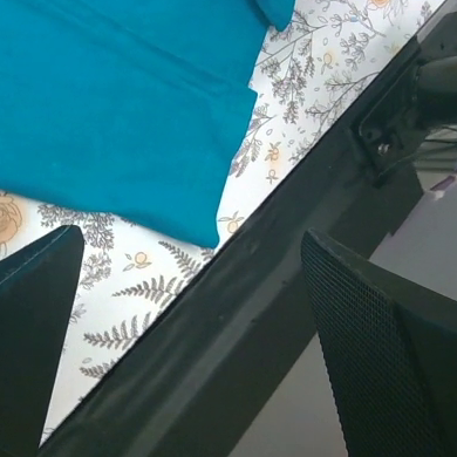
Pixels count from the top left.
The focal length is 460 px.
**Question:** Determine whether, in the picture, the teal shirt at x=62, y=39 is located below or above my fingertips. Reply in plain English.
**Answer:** The teal shirt at x=62, y=39 appears above the fingertips in the picture.

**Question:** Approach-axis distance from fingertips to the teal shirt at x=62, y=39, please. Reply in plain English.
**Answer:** Roughly 14.1 cm ahead of the tips.

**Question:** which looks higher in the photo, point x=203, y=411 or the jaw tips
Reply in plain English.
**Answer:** The jaw tips are higher in the photo.

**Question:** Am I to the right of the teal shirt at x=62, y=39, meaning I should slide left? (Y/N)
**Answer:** Y

